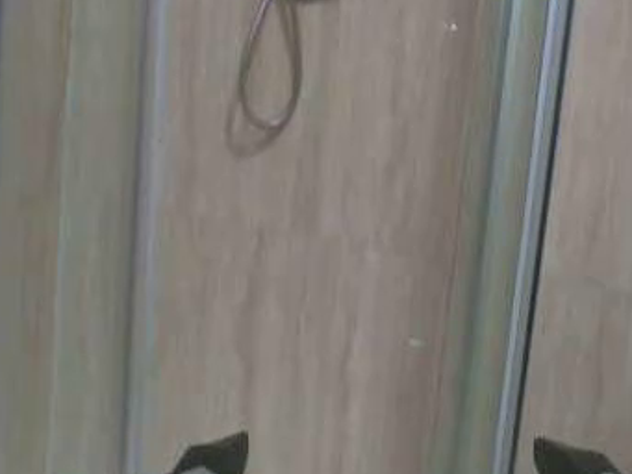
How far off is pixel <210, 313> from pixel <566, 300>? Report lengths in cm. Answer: 70.5 cm.
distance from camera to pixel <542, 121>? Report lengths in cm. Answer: 77.6 cm.
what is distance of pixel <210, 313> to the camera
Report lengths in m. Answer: 1.213 m.
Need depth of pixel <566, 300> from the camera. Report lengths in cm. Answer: 116.5 cm.
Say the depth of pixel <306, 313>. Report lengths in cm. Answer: 120.1 cm.
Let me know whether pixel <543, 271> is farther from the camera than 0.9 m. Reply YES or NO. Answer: YES.
